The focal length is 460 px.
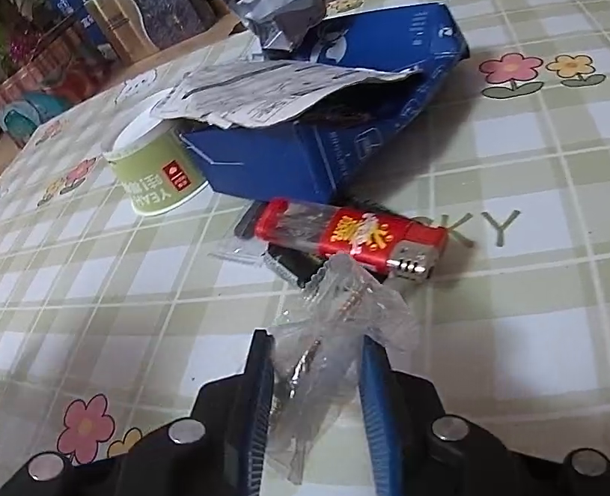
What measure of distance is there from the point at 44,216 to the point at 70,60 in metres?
0.52

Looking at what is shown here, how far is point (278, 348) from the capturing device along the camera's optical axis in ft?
0.44

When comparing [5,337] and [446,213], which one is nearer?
[446,213]

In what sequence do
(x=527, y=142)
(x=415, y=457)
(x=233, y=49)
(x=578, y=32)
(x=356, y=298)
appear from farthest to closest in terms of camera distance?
(x=233, y=49) > (x=578, y=32) > (x=527, y=142) > (x=356, y=298) > (x=415, y=457)

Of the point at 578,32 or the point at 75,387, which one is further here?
the point at 578,32

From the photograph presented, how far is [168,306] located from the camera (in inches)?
9.27

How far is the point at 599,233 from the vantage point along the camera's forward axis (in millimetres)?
157

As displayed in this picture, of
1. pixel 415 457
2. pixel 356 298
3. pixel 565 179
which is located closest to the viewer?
pixel 415 457

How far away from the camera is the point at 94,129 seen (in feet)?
1.71

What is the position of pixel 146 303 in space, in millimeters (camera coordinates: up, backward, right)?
(-31, -246, -89)

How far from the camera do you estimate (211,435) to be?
0.08m

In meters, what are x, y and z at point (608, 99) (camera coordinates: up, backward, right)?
(0.080, -0.202, 0.165)

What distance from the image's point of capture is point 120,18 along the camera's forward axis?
0.75 metres

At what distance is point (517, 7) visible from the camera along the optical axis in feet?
1.01

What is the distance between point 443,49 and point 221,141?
0.441ft

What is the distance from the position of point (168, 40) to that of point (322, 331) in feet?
2.62

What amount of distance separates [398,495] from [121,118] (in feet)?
1.73

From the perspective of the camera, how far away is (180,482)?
0.222 ft

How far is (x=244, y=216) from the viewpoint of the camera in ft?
0.83

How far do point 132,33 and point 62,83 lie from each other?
6.48 inches

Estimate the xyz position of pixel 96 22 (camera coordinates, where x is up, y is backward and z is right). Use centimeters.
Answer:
(44.4, -77.4, -41.9)

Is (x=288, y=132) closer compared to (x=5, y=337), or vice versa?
(x=288, y=132)

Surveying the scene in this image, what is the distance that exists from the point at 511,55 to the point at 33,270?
0.40 meters
